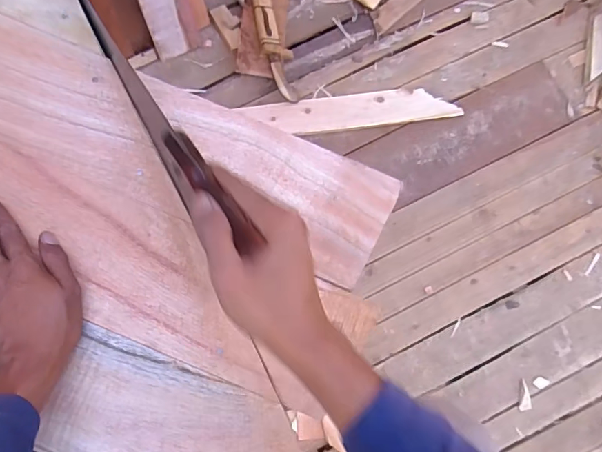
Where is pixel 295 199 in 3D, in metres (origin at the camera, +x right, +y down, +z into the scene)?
(-0.008, -0.025, 0.448)

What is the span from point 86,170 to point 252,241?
0.224 metres

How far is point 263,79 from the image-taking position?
1322mm

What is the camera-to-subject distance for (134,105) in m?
0.442

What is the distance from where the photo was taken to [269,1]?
4.468 ft

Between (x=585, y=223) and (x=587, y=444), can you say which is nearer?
(x=587, y=444)

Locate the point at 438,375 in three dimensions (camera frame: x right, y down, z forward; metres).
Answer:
(0.345, 0.383, 1.209)

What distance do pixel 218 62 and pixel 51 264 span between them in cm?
108.3

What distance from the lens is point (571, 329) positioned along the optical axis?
4.253ft

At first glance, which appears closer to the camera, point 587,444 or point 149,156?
point 149,156

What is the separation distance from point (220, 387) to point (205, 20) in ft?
3.883

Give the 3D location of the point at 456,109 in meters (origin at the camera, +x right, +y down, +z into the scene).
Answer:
(0.421, -0.318, 1.394)

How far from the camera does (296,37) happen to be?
1.389 m

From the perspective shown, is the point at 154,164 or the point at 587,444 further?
the point at 587,444

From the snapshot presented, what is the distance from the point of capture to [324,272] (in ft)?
1.423

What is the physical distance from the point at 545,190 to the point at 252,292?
4.273 feet

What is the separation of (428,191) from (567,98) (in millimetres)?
507

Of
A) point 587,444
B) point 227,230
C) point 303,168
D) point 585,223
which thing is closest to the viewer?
point 227,230

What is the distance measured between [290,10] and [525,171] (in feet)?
2.618

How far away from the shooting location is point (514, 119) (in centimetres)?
142.1

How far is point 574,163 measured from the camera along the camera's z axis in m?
1.409

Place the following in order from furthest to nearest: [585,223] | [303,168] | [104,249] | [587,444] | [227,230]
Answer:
1. [585,223]
2. [587,444]
3. [303,168]
4. [104,249]
5. [227,230]

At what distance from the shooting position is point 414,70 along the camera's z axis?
4.703 feet
